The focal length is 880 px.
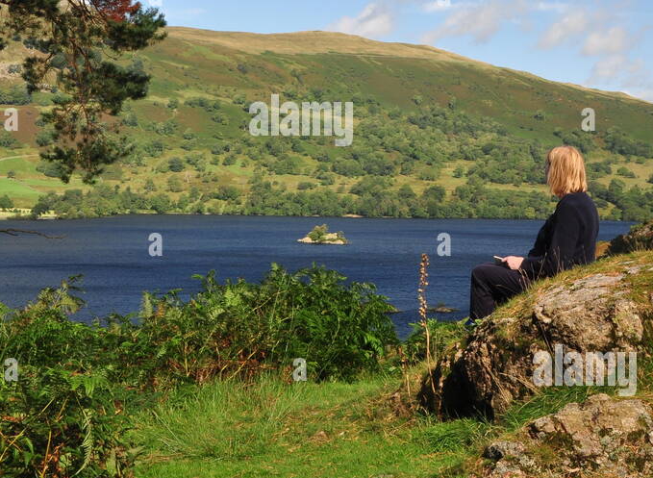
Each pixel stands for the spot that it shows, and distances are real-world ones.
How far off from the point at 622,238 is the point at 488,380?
8755 mm

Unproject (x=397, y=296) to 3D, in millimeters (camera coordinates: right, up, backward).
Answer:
(5712, -4590, -72074)

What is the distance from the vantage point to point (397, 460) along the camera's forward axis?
24.1 ft

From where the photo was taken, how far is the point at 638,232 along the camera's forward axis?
52.6ft

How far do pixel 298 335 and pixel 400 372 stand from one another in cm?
145

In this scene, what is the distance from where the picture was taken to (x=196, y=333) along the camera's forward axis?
11.3m

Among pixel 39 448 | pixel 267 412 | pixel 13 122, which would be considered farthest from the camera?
pixel 13 122

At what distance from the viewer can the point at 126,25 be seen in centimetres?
1525

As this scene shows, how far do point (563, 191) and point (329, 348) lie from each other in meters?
4.30

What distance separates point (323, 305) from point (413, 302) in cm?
5473

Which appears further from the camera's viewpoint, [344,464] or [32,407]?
[344,464]

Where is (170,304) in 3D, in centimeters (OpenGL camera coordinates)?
(-215, -90, -1227)

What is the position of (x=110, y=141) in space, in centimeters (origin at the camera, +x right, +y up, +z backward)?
(-416, 187, -1679)

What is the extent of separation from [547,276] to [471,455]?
244cm

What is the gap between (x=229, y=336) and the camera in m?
11.5

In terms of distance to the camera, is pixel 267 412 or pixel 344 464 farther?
pixel 267 412

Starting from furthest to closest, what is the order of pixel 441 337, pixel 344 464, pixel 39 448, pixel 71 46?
pixel 71 46 > pixel 441 337 > pixel 344 464 > pixel 39 448

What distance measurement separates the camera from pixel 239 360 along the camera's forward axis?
11318mm

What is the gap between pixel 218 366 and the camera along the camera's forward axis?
11.2m

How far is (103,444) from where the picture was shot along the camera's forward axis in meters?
6.00

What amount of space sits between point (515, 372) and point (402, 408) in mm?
1596

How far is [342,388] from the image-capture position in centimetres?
1089

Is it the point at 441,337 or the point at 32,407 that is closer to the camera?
the point at 32,407
